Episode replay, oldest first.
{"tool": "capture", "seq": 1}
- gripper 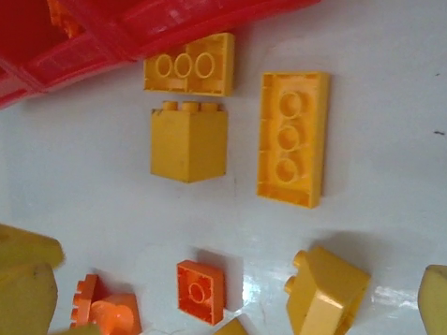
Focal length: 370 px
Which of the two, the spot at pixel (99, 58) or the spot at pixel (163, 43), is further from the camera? the spot at pixel (99, 58)
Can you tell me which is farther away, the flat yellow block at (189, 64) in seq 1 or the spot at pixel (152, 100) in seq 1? the spot at pixel (152, 100) in seq 1
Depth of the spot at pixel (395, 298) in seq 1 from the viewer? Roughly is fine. around 0.16 meters
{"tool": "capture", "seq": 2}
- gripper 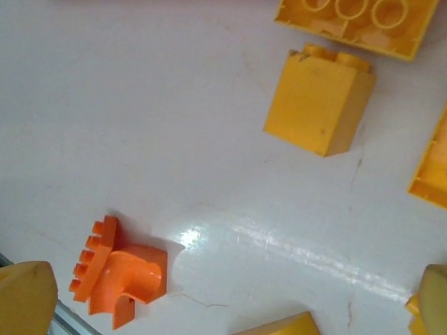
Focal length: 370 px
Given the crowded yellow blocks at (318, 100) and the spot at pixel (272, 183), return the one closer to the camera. the crowded yellow blocks at (318, 100)
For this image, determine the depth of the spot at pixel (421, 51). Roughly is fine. around 0.15 meters
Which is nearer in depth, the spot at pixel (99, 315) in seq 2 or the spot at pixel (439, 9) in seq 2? the spot at pixel (439, 9) in seq 2
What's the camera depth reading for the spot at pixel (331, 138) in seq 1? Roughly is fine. around 0.17 meters
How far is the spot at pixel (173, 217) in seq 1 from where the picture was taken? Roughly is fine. around 0.26 meters
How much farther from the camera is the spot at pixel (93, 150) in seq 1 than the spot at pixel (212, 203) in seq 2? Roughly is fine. 0.08 meters
